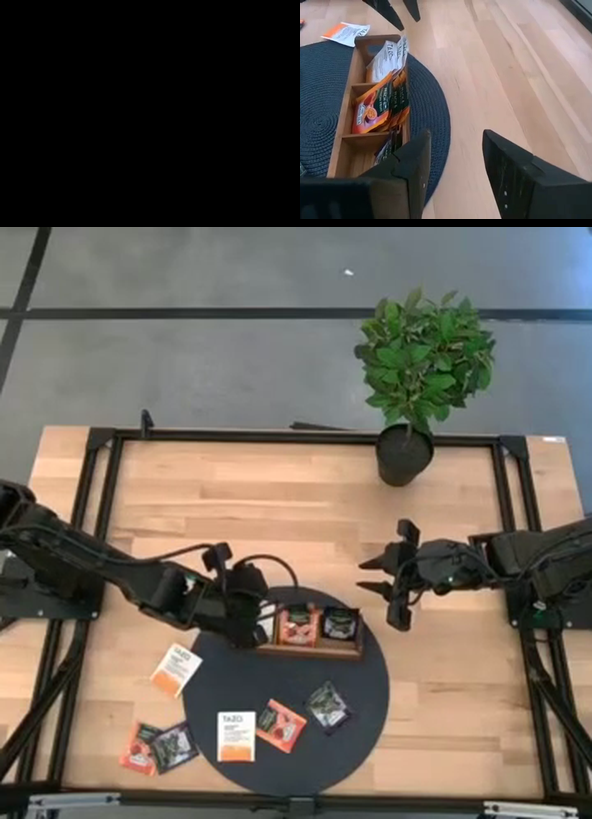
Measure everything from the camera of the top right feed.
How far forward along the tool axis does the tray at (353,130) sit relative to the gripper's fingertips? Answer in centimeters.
I'd say 12.0 cm.
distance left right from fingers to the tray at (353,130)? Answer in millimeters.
117 mm left to line up with the tray at (353,130).
